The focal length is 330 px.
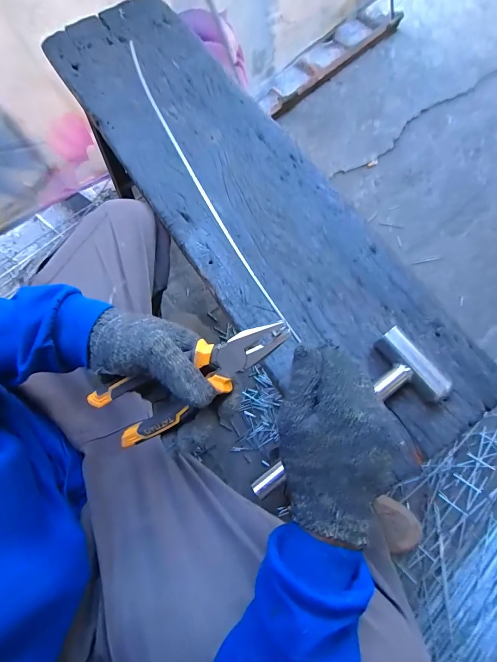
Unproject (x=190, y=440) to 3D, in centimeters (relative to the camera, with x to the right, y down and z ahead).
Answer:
(-5.2, 9.8, 30.1)

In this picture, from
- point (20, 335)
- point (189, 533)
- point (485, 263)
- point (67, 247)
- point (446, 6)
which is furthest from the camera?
point (446, 6)

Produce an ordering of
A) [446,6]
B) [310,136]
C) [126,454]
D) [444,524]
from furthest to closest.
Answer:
[446,6]
[310,136]
[444,524]
[126,454]

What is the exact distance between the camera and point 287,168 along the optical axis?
0.525 m

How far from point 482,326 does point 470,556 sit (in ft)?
1.737

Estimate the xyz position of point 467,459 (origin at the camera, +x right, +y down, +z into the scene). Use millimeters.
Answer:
(489, 287, 747)

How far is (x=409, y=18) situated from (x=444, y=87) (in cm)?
30.1

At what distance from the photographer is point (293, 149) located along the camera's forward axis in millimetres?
526

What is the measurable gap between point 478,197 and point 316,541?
107.3 cm

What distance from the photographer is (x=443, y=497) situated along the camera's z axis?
726mm

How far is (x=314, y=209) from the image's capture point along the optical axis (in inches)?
19.78

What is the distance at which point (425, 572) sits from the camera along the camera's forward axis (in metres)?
0.690

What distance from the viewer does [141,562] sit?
322 mm

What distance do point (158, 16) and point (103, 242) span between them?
0.509m

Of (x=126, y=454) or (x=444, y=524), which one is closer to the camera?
(x=126, y=454)

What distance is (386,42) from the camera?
1133 millimetres

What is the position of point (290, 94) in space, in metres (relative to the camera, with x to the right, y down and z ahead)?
(0.134, -0.759, 1.073)

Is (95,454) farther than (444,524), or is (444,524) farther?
(444,524)

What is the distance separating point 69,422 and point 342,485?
29.6 centimetres

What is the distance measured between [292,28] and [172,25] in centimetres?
57.4

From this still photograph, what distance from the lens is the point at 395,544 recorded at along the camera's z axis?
65.4 cm

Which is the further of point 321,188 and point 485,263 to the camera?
point 485,263

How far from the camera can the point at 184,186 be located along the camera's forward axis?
0.517m
